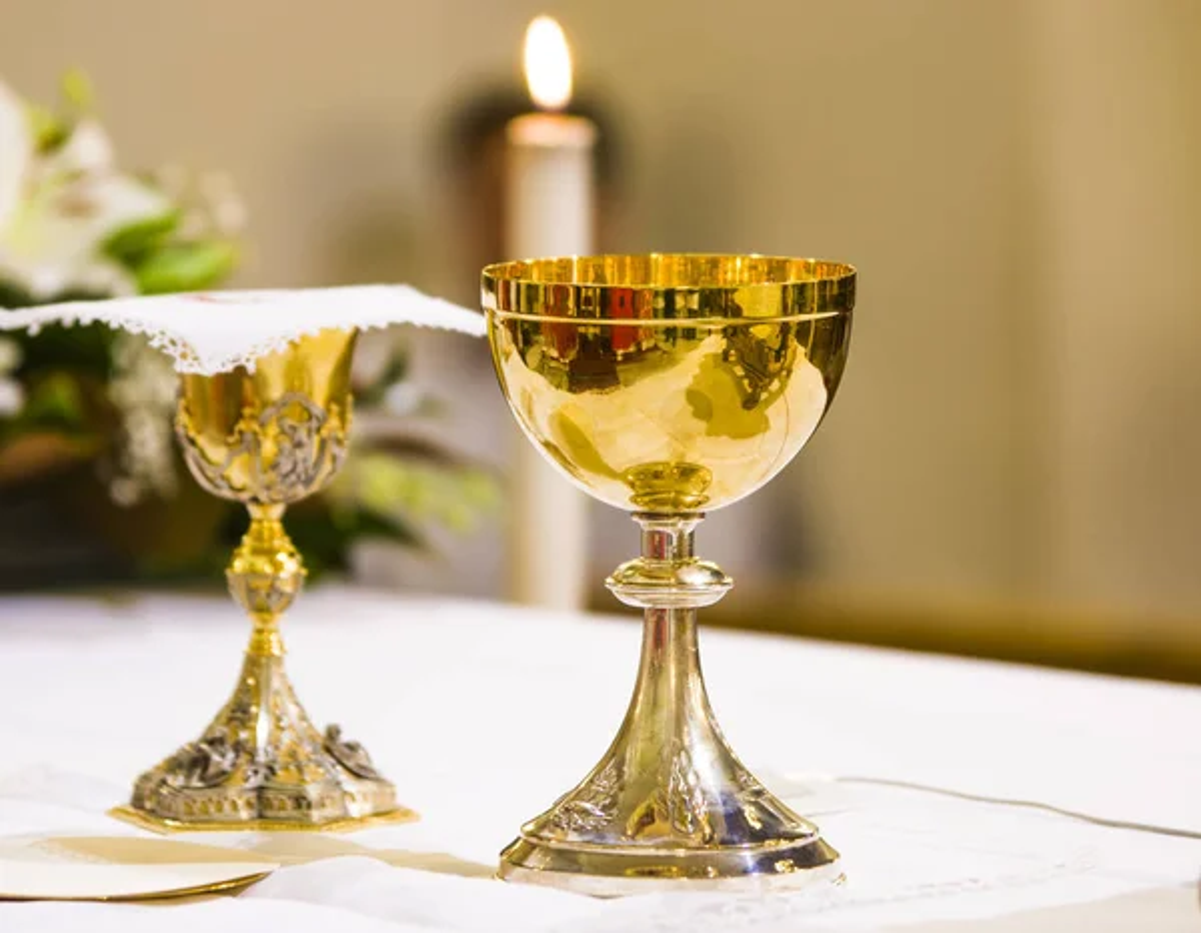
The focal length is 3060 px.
Does the chalice base near (671,765) surpass 0.2 m in width?
Answer:
no
Could you tell me how long the lit candle near (529,237) is in the real world?
Answer:
0.29 m or so.
From this vantage point, how far off is the lit candle near (529,237)?
Answer:
Maybe 1.51 m.
